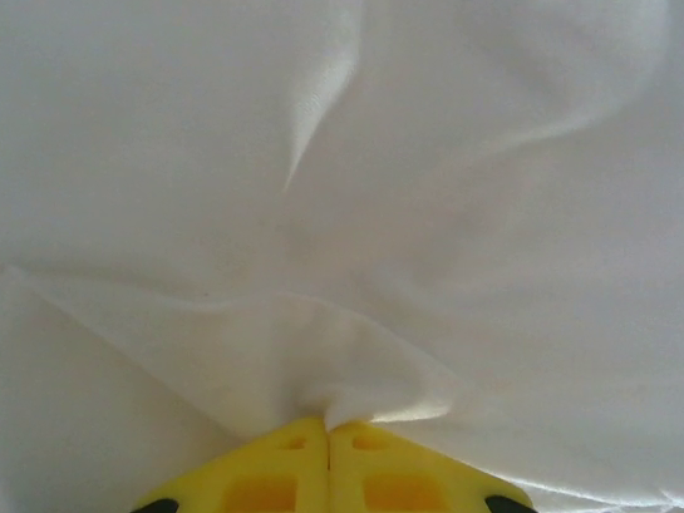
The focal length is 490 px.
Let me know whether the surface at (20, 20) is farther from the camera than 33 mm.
Yes.
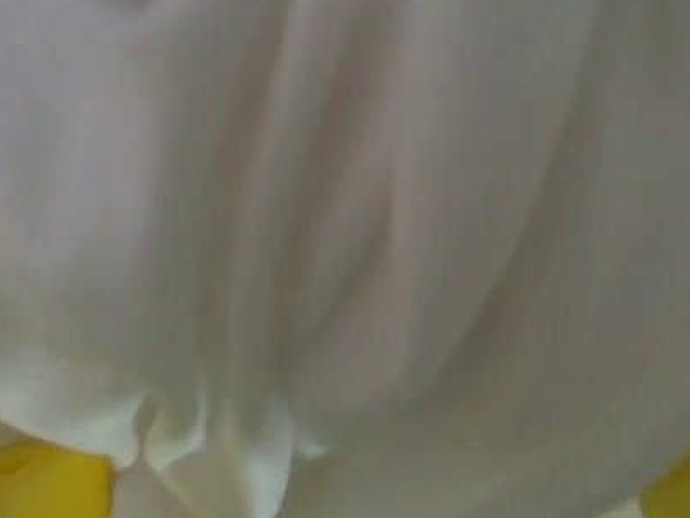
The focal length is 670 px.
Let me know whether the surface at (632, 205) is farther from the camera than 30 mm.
Yes.
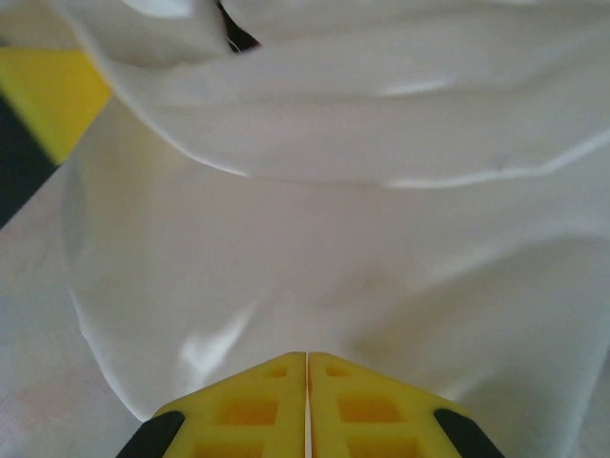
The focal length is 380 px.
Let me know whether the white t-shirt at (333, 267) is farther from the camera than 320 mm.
No.
